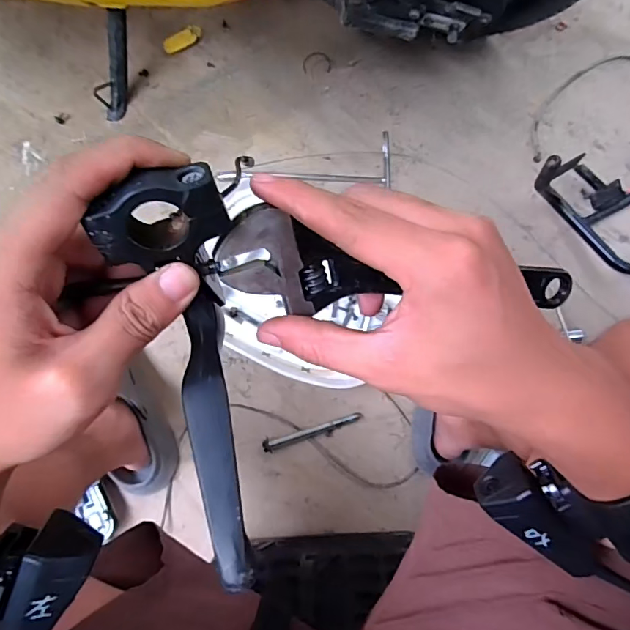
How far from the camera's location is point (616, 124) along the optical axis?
0.77 meters

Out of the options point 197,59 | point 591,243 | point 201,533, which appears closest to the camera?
point 201,533

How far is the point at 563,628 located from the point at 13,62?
1049 millimetres

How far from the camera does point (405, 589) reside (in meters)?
0.36

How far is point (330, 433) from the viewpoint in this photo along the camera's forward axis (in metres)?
0.68

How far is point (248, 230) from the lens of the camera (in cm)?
19.2

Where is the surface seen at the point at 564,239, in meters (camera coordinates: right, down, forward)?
(0.404, -0.122, 0.741)

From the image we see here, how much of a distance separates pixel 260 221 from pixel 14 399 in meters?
0.11

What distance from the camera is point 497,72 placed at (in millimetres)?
792

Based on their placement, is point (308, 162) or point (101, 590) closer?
point (101, 590)

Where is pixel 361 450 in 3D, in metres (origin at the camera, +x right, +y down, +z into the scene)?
(0.069, 0.201, 0.677)

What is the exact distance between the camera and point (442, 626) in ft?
1.03

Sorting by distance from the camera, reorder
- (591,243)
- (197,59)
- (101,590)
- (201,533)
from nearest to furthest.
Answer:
1. (101,590)
2. (201,533)
3. (591,243)
4. (197,59)

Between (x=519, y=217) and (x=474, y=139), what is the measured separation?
15.3 cm

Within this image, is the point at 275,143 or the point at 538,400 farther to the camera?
the point at 275,143

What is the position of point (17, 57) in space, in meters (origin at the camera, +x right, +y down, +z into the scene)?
(-0.515, -0.447, 0.794)

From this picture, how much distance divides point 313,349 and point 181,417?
1.793 ft

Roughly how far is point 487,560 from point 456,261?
24.8cm

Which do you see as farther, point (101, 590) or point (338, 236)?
point (101, 590)

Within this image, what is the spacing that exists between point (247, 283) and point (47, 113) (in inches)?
30.70

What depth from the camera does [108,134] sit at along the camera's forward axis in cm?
77.3

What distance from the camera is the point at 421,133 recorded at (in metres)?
0.77

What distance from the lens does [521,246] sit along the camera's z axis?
0.74 metres
